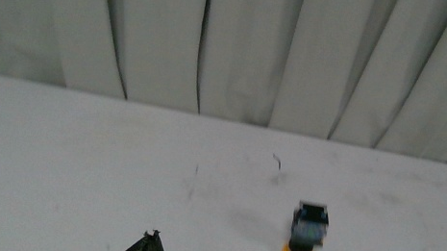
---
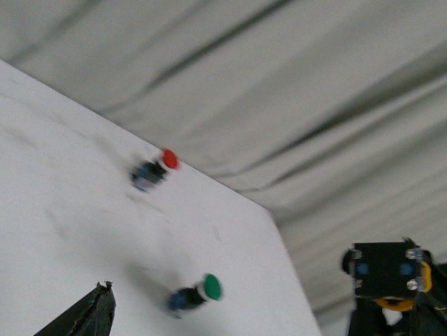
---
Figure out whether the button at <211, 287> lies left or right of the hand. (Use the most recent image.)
Left
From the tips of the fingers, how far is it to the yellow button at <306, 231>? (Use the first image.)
Roughly 32 cm
